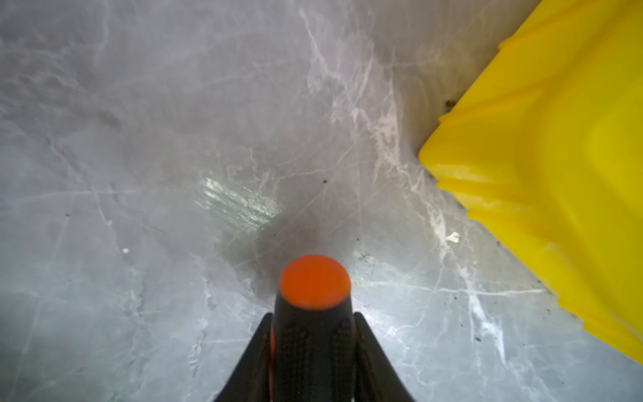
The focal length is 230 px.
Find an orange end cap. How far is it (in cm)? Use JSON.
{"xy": [313, 279], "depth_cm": 6.6}
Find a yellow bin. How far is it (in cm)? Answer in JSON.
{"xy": [534, 149], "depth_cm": 4.8}
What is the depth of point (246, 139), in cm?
11.8
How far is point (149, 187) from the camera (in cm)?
11.9
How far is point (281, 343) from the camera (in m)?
0.064
